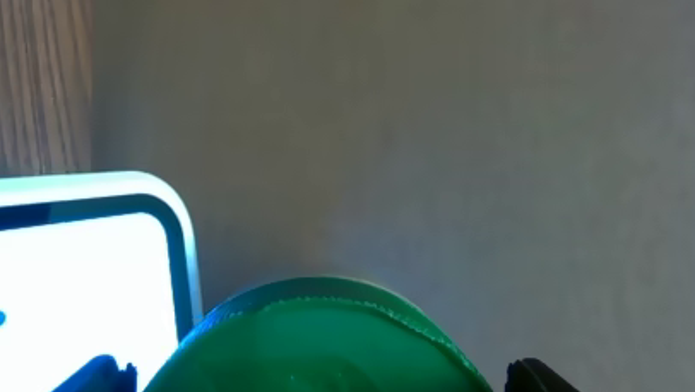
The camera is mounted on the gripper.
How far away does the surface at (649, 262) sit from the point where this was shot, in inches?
Estimated at 7.6 in.

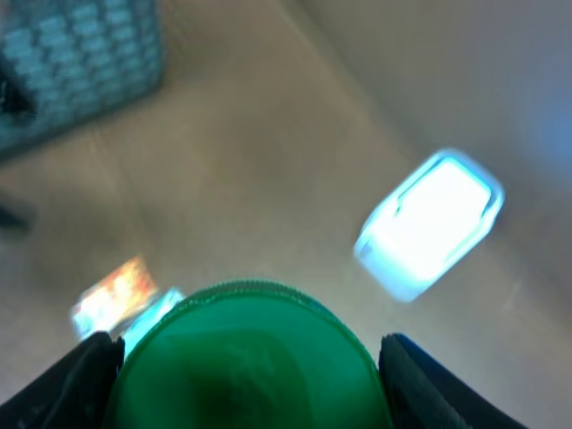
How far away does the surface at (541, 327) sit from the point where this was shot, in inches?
Estimated at 17.5 in.

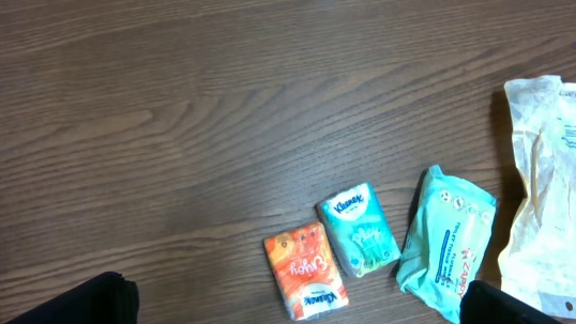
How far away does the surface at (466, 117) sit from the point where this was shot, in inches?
Estimated at 14.0 in.

